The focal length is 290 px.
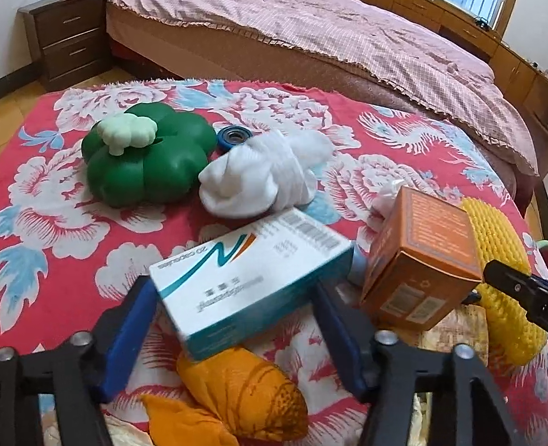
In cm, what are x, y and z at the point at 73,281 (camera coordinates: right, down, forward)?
(-10.7, 3.4, 12.5)

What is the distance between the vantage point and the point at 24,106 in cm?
96.7

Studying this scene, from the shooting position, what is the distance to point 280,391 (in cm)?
10.0

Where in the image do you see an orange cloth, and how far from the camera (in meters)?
(245, 389), 0.098 meters

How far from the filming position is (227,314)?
0.100 m

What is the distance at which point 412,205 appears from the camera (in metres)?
0.122

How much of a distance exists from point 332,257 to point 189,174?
94 mm

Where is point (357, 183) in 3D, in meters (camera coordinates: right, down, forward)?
(0.067, -0.030, 0.219)

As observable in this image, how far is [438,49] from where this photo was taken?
1080 mm

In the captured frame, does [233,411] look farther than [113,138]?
No

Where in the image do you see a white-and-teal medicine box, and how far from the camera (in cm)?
[249, 272], 11.8 cm

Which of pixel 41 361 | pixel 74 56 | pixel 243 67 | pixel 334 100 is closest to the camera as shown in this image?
pixel 41 361

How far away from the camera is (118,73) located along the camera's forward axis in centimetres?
124.4

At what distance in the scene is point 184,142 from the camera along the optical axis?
16.8 centimetres

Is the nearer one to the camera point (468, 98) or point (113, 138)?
point (113, 138)

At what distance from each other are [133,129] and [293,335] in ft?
0.469

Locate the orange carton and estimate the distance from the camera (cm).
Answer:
(418, 258), 10.3 cm

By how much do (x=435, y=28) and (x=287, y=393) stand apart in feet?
10.282

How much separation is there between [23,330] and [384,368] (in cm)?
16.4

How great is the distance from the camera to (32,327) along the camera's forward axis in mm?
103
